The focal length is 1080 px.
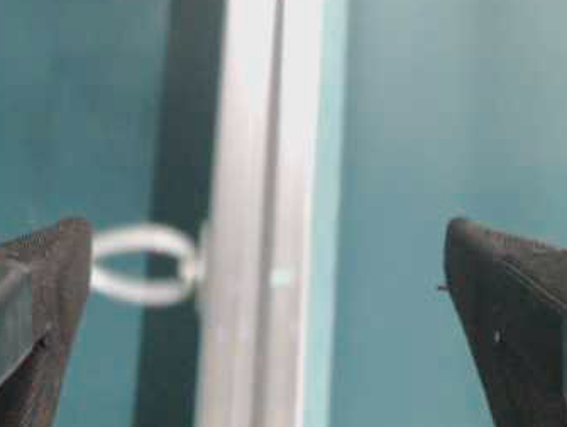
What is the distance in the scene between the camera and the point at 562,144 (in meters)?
0.398

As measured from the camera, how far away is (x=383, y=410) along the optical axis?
0.364 metres

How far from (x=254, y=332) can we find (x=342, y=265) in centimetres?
7.7

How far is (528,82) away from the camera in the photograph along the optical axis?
0.406 metres

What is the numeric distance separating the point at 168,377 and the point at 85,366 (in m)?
0.028

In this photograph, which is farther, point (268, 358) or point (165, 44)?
point (165, 44)

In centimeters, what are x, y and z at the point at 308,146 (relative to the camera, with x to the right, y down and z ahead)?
(0.8, -2.1, 33.4)

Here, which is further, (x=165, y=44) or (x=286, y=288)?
(x=165, y=44)

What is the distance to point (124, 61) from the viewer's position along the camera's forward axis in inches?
15.65

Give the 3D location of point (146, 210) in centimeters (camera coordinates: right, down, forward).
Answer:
(-4.8, -0.1, 38.0)

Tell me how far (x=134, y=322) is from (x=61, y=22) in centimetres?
11.8

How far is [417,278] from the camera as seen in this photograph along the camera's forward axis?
1.243ft

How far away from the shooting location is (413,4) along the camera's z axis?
16.27 inches

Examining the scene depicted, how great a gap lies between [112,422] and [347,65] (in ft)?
0.510

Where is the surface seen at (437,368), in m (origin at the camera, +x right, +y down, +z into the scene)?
(0.053, 0.053, 0.370)

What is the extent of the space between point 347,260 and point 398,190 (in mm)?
32

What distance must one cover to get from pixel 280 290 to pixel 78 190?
0.336 feet

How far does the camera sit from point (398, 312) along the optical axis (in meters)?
0.375

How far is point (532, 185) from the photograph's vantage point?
1.288 feet

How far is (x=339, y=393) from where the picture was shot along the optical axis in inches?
14.35
